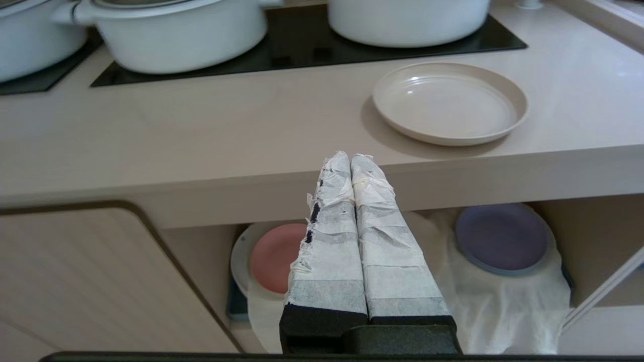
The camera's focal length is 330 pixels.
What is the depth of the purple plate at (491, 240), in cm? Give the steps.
Actual size ≈ 23.2 cm
Edges: (454, 240), (555, 240)
Size in the image = 555 - 454 = 101 px
Distance from the camera = focal length · actual size / size in the image = 330 · 23.2 / 101 = 75.8 cm
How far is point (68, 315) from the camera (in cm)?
66.2
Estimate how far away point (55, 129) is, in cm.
52.0
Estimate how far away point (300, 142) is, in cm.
43.7
